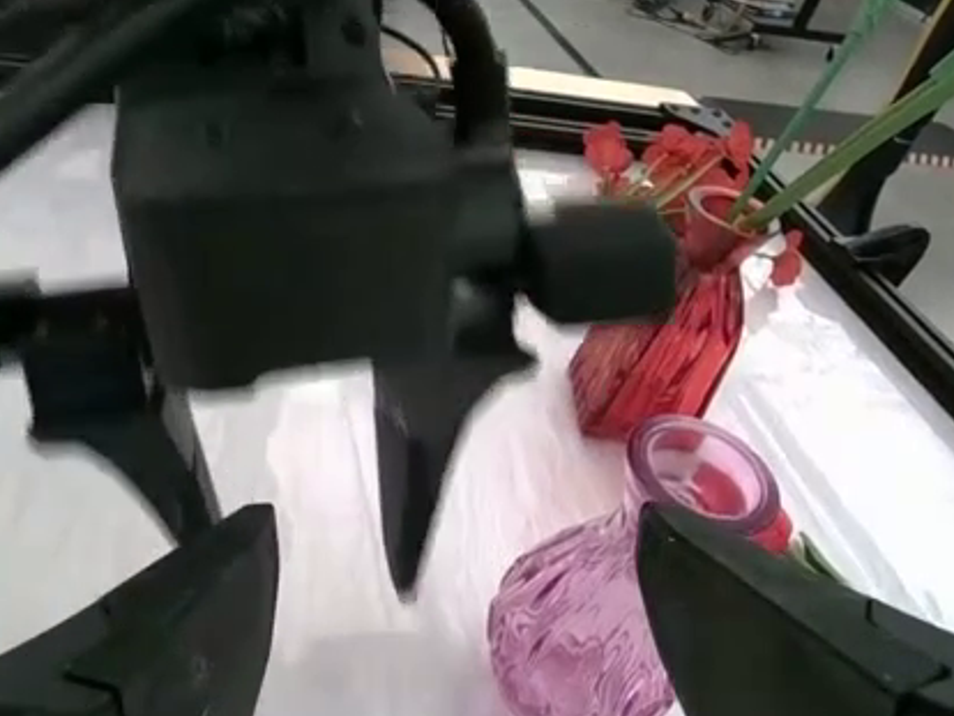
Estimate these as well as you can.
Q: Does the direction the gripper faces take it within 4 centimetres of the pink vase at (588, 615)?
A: Nope
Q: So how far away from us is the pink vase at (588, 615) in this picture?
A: 20.0 centimetres
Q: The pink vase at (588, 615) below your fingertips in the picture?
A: Yep
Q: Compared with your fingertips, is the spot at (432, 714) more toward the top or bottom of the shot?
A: Bottom
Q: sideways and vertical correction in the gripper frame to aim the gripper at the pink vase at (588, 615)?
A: Right 4.3 centimetres, then down 6.6 centimetres
